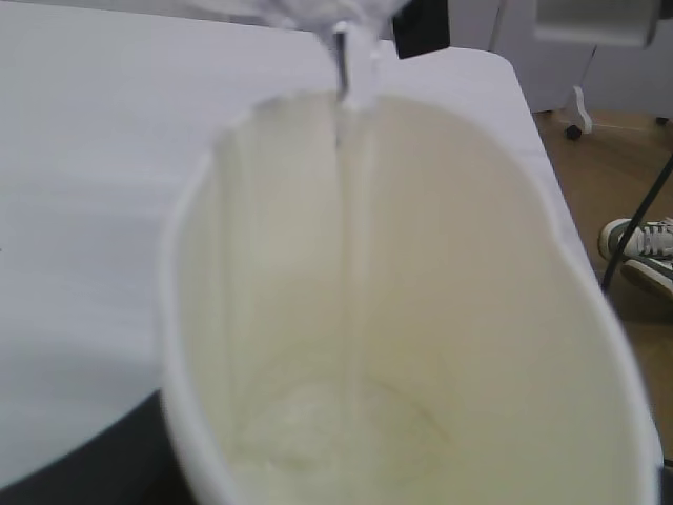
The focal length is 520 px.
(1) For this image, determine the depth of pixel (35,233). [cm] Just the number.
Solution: 25.4
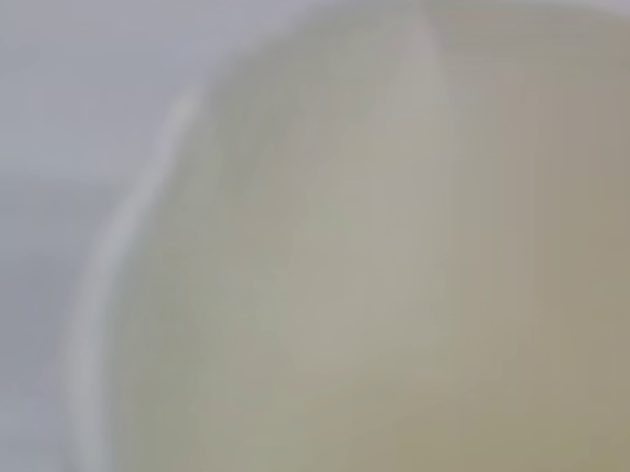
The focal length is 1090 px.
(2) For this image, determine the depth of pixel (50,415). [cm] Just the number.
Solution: 23.7
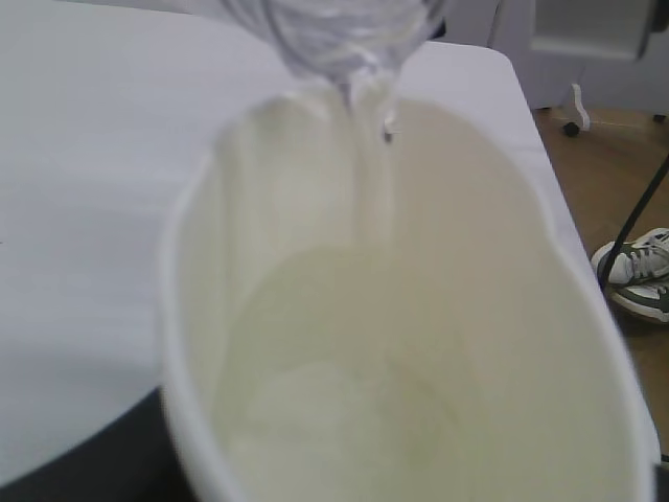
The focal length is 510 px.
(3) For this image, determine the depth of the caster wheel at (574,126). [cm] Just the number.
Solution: 167.1
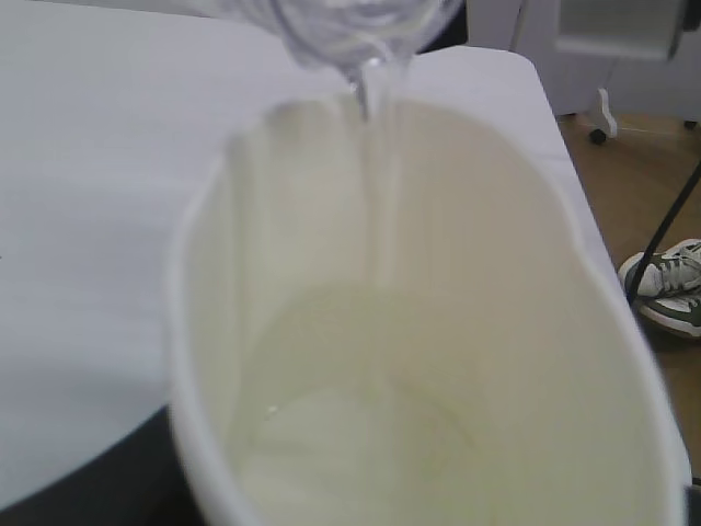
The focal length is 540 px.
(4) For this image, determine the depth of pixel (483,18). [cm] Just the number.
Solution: 150.7
